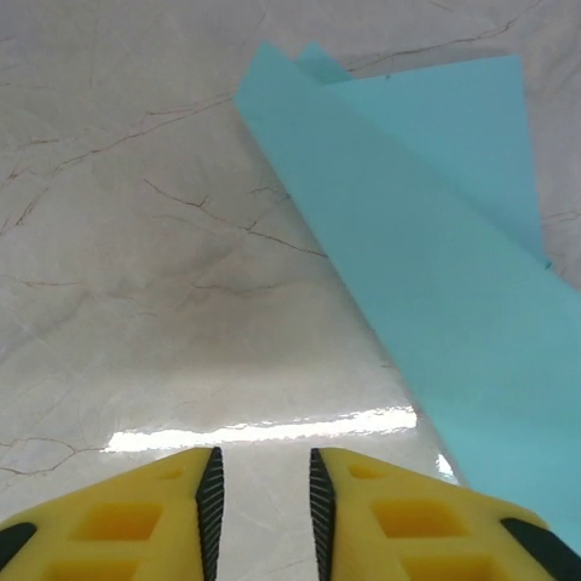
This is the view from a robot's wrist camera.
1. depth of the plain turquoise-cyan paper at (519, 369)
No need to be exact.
0.14m.
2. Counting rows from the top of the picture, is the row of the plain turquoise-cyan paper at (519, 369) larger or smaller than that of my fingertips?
Smaller.
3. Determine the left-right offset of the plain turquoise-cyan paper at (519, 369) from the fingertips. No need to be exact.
Right 0.08m.
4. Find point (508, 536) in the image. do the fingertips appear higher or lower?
Higher.
